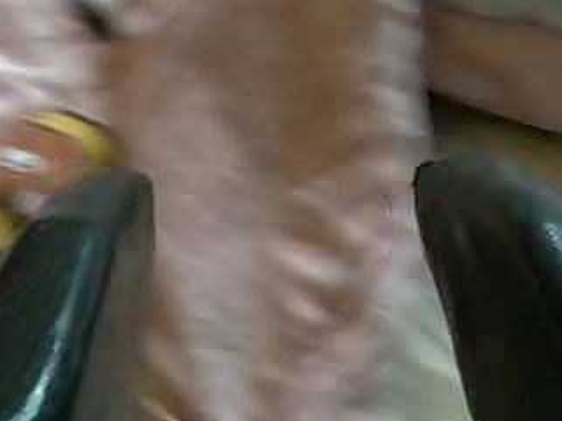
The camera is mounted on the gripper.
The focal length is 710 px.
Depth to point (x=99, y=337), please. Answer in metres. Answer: 0.065 metres
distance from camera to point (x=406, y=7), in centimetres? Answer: 26.2 centimetres
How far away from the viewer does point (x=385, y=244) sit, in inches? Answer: 10.3 inches
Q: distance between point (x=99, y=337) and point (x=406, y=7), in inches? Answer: 8.9 inches
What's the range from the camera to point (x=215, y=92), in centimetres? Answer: 26.5 centimetres
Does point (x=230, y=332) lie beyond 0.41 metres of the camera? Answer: no
